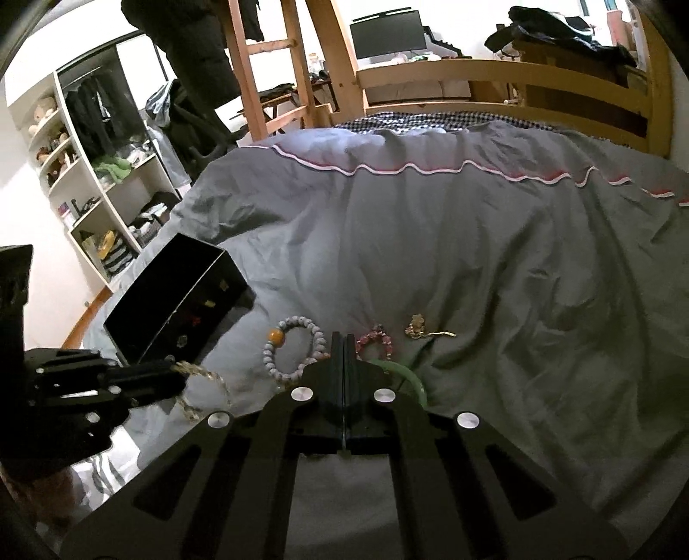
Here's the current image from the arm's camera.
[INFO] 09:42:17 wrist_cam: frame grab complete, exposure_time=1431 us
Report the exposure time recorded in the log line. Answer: The recorded exposure time is 1431 us.
please estimate depth for pixel <371, 182>
I need it in centimeters. Tell me briefly. Answer: The camera is separated from pixel <371, 182> by 37.2cm.
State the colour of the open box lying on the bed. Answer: The open box is black.
am i right that pixel <256, 132> is further from camera than the gold brooch at <417, 320> Answer: yep
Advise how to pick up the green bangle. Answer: Grip the rim gently; avoid squeezing hard.
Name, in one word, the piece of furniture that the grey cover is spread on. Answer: Bed
